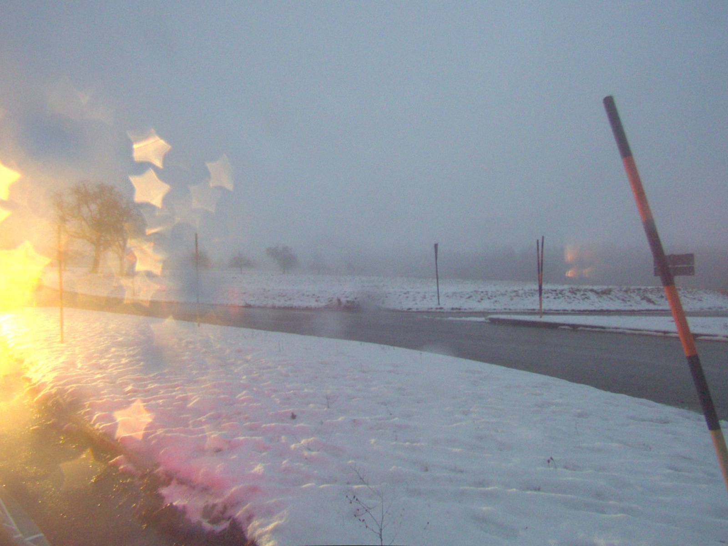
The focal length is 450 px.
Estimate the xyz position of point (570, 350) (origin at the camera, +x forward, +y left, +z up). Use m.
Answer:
(8.44, -3.82, -1.40)

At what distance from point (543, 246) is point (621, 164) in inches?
443

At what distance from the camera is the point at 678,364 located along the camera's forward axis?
7282 millimetres

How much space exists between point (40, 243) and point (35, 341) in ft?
132

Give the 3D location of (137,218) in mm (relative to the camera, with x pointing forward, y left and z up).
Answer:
(41867, 20995, 4921)

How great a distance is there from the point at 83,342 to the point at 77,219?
145 feet

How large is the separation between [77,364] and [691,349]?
10.8 metres

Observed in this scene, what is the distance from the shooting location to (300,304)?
21.4 m

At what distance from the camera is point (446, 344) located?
9.22 m

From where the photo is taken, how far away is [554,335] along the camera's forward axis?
1065 cm

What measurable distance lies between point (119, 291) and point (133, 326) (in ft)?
84.0

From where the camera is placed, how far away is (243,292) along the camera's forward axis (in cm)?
2646

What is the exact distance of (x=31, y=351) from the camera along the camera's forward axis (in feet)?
27.1

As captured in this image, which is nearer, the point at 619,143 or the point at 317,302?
the point at 619,143

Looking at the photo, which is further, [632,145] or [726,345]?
[726,345]

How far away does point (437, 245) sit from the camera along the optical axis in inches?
827

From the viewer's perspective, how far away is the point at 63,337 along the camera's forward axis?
944 cm

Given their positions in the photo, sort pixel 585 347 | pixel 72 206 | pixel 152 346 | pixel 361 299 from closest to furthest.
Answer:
1. pixel 152 346
2. pixel 585 347
3. pixel 361 299
4. pixel 72 206

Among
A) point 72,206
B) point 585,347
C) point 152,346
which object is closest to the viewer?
point 152,346

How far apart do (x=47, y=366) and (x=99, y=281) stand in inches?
1506

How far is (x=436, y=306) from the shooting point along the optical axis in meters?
21.6

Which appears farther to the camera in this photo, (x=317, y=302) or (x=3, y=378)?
(x=317, y=302)

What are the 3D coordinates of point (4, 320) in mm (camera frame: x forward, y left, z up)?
(14485, 11578, -1483)
